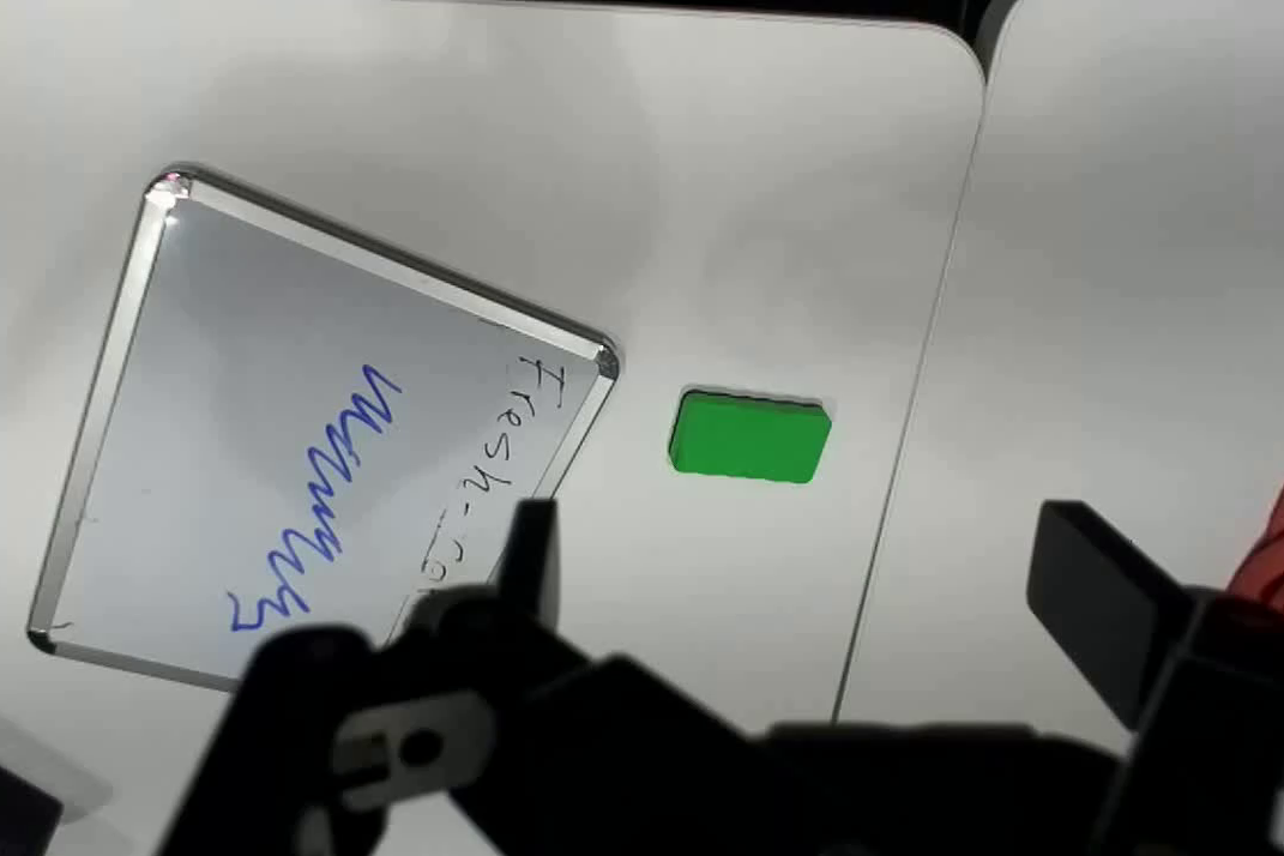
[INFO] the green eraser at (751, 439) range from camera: 60.2 cm
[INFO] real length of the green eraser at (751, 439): 10.8 cm
